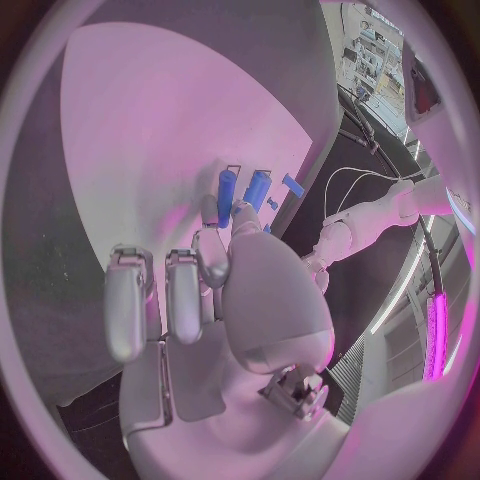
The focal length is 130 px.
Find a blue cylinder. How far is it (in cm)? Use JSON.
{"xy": [260, 182], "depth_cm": 14.0}
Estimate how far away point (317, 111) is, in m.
0.20
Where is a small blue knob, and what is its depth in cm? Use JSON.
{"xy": [297, 189], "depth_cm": 22.6}
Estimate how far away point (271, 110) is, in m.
0.12
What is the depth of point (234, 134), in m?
0.11
